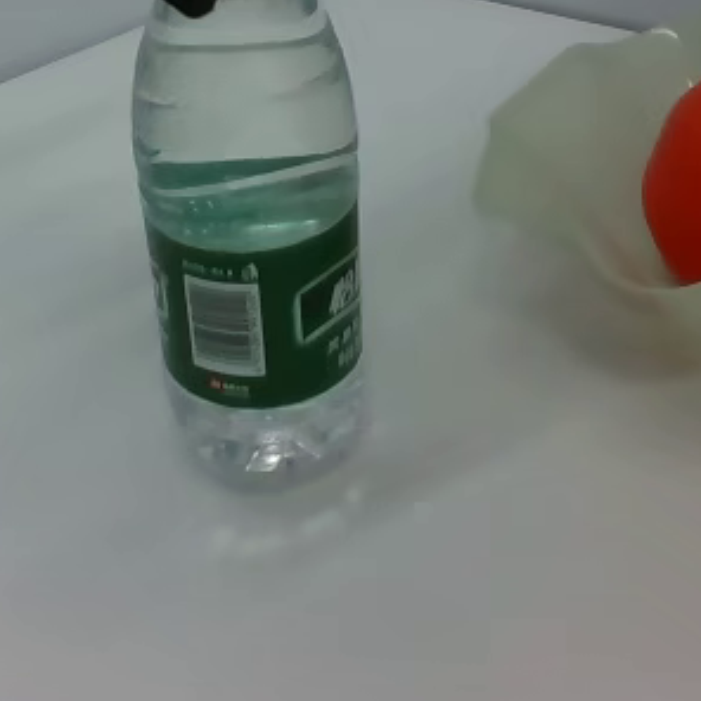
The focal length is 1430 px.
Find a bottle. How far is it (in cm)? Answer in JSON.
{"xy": [242, 88], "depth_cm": 38.5}
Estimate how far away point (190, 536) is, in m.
0.421
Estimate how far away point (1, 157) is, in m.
0.772
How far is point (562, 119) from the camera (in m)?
0.510
